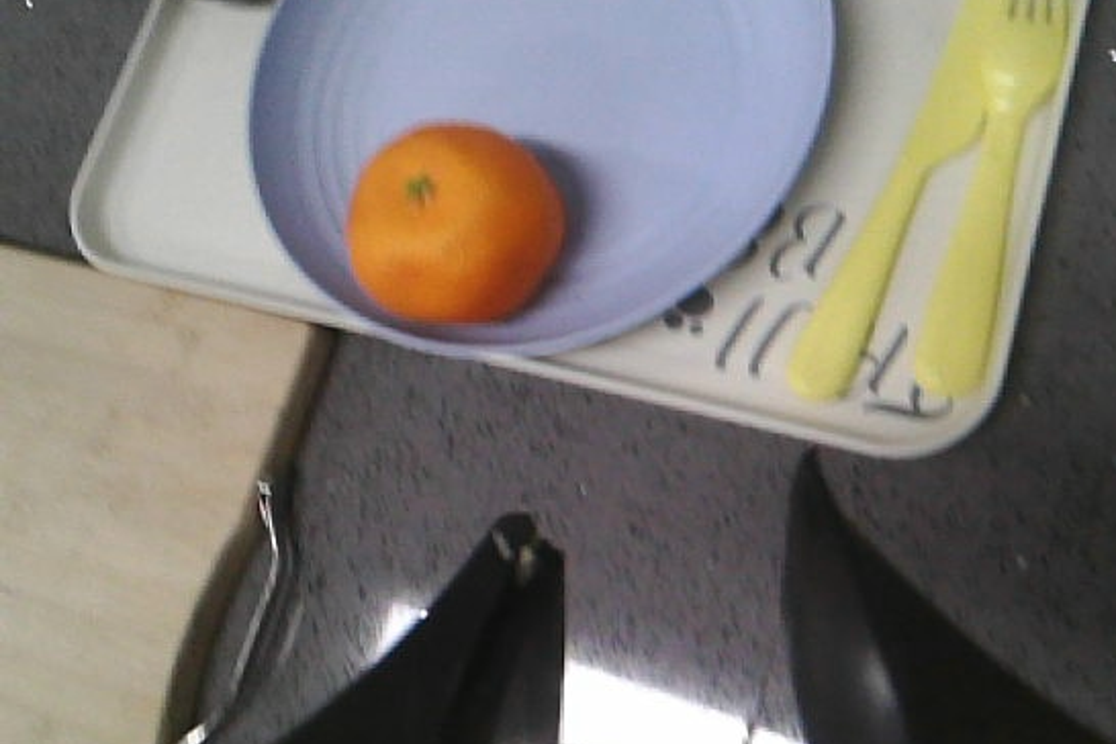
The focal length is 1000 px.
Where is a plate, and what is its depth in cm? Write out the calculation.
Pixel: (616, 3)
Endpoints: (252, 98), (824, 98)
Size in pixels = 824 − 252 = 572 px
Actual size ≈ 21.8 cm
Distance from the camera = focal length × actual size ÷ size in pixels = 1000 × 21.8 ÷ 572 = 38.1 cm
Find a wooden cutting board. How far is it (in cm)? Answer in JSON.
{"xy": [148, 397], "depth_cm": 38.4}
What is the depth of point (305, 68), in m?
0.404
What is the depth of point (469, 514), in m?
0.358
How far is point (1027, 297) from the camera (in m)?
0.330
